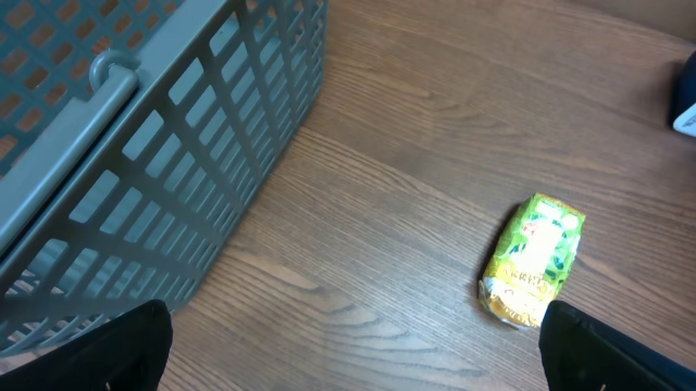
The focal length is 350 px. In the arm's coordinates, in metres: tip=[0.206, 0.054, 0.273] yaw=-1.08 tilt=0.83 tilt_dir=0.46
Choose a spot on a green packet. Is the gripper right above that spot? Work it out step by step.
Green packet: pixel (527, 270)
Where the gripper would land: (339, 331)
Error right in the image ≈ 0.184 m
Error up in the image ≈ 0.055 m
Image right, in the arm's axes = (cos(yaw), sin(yaw)) = (cos(-1.08), sin(-1.08)) = (0.471, -0.882)
Image up, in the arm's axes = (-sin(yaw), cos(yaw)) = (0.882, 0.471)
Move = error right × image right + error up × image up = 0.184 × (0.471, -0.882) + 0.055 × (0.882, 0.471) = (0.135, -0.136) m
Target = tip + move = (0.206, 0.054) + (0.135, -0.136) = (0.341, -0.082) m
Distance to move = √(0.135² + (-0.136)²) = 0.192 m
Lined up (within 0.02 m)? 0.192 ≥ 0.02, so no
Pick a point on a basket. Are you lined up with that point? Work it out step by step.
Basket: pixel (128, 188)
Where the gripper would land: (339, 331)
Error right in the image ≈ -0.109 m
Error up in the image ≈ 0.064 m
Image right, in the arm's axes = (cos(yaw), sin(yaw)) = (cos(-1.08), sin(-1.08)) = (0.471, -0.882)
Image up, in the arm's axes = (-sin(yaw), cos(yaw)) = (0.882, 0.471)
Move = error right × image right + error up × image up = -0.109 × (0.471, -0.882) + 0.064 × (0.882, 0.471) = (0.005, 0.126) m
Target = tip + move = (0.206, 0.054) + (0.005, 0.126) = (0.211, 0.180) m
Distance to move = √(0.005² + 0.126²) = 0.126 m
Lined up (within 0.02 m)? 0.126 ≥ 0.02, so no
